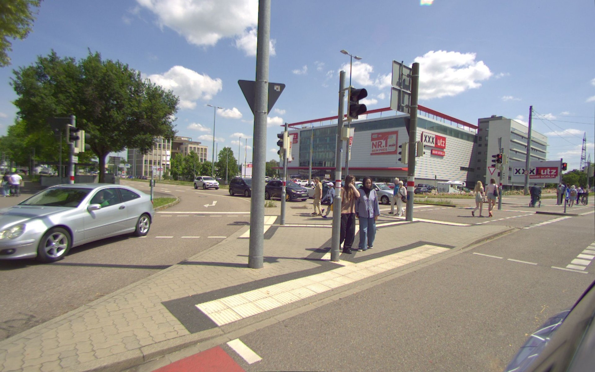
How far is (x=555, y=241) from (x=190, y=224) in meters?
10.6

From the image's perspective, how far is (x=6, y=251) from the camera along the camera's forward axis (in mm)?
5276

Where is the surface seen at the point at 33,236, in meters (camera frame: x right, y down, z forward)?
(-4.51, 0.91, 5.34)

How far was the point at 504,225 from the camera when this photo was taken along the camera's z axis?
34.5ft

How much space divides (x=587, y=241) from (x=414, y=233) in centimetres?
423

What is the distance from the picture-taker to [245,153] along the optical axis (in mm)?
74116

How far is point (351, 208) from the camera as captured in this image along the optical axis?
675cm

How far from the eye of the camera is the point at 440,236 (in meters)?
8.22

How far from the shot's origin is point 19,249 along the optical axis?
17.3 feet

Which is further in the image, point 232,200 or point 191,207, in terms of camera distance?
point 232,200

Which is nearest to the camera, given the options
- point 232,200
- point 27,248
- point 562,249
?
point 27,248

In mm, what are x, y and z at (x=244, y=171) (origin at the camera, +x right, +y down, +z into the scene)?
(-11759, -2535, 74430)

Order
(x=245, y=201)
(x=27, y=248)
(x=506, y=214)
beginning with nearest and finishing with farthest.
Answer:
(x=27, y=248) → (x=506, y=214) → (x=245, y=201)

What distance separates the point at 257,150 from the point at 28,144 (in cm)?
5920

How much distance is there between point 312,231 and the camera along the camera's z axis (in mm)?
9381

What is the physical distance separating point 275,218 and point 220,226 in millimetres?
2876

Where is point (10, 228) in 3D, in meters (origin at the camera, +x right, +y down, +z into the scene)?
(-4.87, 0.77, 5.29)

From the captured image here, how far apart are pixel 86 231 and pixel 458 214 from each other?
14553 mm

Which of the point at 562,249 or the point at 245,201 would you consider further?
the point at 245,201

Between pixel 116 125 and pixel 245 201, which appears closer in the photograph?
pixel 245 201

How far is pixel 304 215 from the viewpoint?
44.2ft

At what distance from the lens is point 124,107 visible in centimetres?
2357

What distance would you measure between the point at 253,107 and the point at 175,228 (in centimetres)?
599
